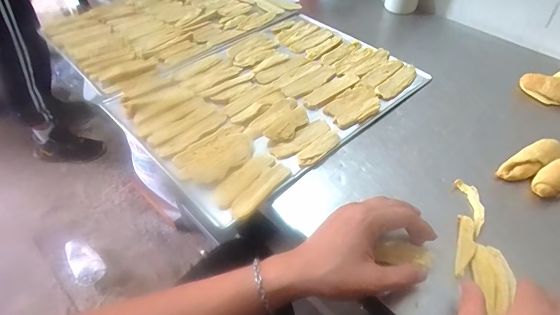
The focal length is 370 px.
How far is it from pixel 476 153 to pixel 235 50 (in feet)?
1.43

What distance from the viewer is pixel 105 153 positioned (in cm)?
150.7

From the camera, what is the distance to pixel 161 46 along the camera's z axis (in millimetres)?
691

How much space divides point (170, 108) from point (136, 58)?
141 mm

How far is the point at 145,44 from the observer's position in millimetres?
700

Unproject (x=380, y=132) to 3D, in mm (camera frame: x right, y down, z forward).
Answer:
(146, -36, 540)

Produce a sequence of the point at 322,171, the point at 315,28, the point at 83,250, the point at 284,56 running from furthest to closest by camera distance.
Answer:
the point at 83,250, the point at 315,28, the point at 284,56, the point at 322,171

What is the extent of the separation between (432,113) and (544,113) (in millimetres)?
180

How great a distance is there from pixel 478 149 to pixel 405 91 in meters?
0.15

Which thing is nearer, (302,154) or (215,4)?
(302,154)

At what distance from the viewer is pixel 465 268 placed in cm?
39.1

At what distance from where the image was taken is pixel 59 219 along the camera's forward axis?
1.33 meters

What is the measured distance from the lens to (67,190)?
1.42m

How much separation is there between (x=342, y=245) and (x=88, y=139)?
1.50 m

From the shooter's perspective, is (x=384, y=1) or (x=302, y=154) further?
(x=384, y=1)

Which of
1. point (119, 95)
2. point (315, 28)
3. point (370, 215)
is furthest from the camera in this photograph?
point (315, 28)

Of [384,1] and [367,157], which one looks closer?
[367,157]

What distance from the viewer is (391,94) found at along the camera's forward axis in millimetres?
606

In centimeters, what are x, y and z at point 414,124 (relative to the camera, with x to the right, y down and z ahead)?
(19.9, -4.9, 55.1)

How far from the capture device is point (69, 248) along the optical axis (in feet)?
3.85

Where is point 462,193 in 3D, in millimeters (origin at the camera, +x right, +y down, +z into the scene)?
(232, 46, 472)

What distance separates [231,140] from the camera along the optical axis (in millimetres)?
524

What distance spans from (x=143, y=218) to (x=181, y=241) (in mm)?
170
